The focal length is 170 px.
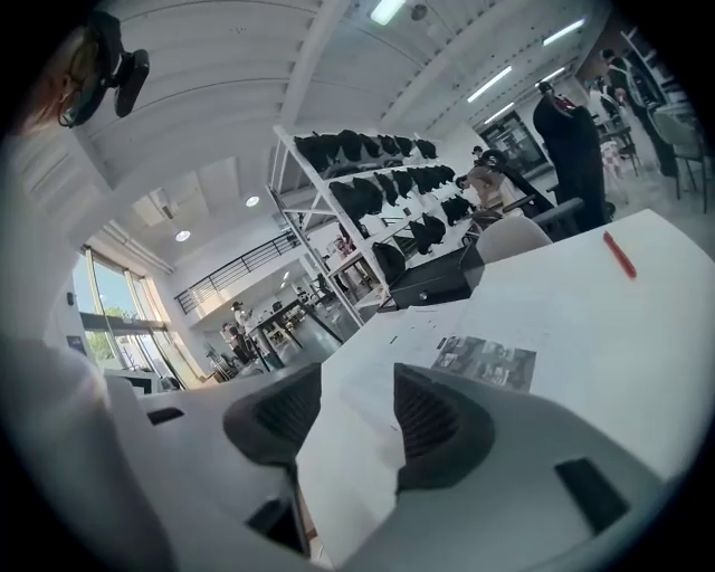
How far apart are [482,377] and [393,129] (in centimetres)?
388.0

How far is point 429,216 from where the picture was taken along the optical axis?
116.6 centimetres

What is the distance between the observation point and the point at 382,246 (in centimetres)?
86.8

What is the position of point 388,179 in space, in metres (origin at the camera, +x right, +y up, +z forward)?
(0.206, 0.674, 0.993)

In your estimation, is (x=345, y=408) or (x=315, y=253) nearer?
(x=345, y=408)

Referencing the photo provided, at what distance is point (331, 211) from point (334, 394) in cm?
86.1

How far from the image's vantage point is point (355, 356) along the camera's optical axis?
0.41 m

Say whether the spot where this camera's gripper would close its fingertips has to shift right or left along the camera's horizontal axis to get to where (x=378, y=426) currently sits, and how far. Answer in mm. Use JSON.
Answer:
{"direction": "right", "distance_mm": 35}

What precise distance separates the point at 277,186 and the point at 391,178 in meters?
0.91

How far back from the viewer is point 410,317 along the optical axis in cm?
38.4

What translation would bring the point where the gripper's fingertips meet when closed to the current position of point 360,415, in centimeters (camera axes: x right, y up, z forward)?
(1.3, -14.6, 10.9)

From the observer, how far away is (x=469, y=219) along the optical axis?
1721 millimetres

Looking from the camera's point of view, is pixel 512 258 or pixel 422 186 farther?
pixel 422 186

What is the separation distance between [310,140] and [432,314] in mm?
1086

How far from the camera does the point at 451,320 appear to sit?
0.934 ft

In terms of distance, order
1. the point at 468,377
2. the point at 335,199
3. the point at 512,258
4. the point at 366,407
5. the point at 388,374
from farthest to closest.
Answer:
the point at 335,199 → the point at 512,258 → the point at 388,374 → the point at 366,407 → the point at 468,377

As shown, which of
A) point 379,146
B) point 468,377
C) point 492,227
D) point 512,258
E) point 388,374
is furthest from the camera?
point 379,146

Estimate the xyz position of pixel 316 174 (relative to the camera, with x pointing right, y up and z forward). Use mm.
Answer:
(-221, 598, 832)

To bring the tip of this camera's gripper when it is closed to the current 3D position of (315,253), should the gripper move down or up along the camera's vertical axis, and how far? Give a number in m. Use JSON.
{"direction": "up", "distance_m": 0.291}

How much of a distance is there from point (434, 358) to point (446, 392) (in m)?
0.19

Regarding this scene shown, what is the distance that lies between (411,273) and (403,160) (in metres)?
1.56

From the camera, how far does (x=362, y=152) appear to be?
1.06 metres

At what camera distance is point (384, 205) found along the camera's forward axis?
1.02m

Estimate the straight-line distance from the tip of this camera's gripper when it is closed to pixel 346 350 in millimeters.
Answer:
410

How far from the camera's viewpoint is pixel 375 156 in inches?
45.13

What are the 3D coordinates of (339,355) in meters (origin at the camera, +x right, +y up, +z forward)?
(-0.053, -0.221, 0.483)
